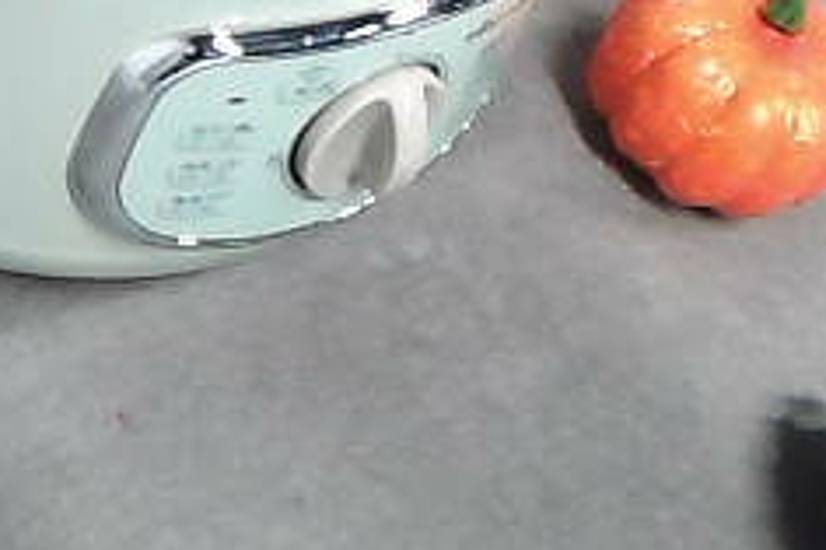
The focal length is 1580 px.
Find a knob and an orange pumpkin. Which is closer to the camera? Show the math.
Knob: pixel (369, 141), depth ~ 35.0 cm
Orange pumpkin: pixel (733, 82), depth ~ 46.5 cm
Depths: 35.0 < 46.5
Answer: knob
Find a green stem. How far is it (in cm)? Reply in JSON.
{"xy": [789, 12], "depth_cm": 47.7}
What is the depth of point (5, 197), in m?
0.35
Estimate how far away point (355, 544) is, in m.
0.39
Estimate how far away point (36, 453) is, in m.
0.38
